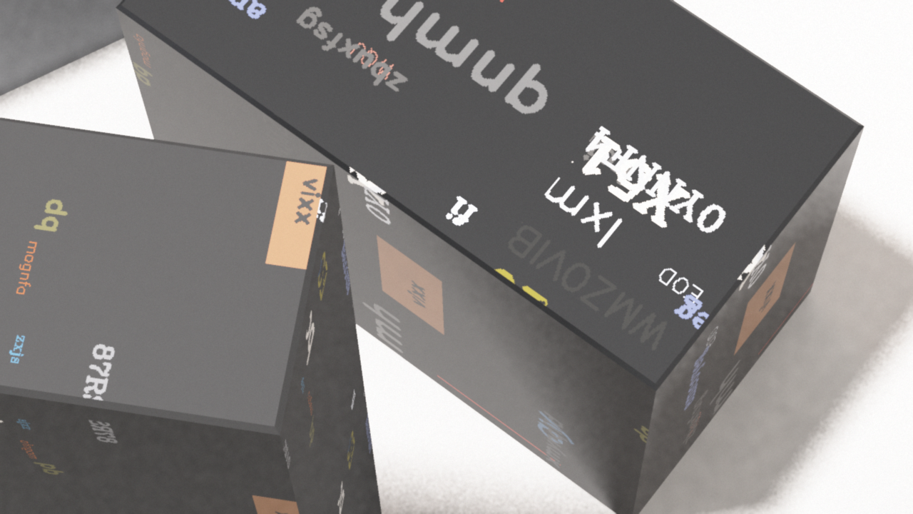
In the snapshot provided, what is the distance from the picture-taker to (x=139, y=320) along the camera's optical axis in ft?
1.024

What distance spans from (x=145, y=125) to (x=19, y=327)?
20.8 centimetres

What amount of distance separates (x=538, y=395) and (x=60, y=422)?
0.152 m

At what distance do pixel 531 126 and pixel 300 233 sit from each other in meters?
0.117

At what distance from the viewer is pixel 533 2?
0.437m

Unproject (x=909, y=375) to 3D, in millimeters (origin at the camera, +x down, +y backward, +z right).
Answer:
(24, -492, 92)

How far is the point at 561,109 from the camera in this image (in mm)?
429

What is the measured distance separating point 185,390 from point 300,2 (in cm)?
14.4

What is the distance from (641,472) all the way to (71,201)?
0.537ft

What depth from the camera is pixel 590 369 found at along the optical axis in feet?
1.384

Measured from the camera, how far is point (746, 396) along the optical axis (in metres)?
0.491

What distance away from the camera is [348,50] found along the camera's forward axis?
1.423ft

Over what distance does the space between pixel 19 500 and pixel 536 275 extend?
0.104 m

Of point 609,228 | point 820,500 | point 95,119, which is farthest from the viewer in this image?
point 95,119

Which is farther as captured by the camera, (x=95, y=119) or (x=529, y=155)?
(x=95, y=119)

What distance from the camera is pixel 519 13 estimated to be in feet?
1.431

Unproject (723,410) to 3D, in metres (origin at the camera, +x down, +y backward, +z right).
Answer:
(0.031, -0.490, 0.054)

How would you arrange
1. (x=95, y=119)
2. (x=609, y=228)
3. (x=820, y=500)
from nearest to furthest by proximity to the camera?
(x=609, y=228), (x=820, y=500), (x=95, y=119)

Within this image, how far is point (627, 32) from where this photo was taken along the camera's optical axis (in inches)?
17.10

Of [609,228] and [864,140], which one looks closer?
[609,228]

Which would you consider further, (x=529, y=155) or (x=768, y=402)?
(x=768, y=402)

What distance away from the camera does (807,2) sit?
52.6cm

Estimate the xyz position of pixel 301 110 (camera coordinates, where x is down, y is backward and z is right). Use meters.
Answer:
(-0.026, -0.429, -0.027)
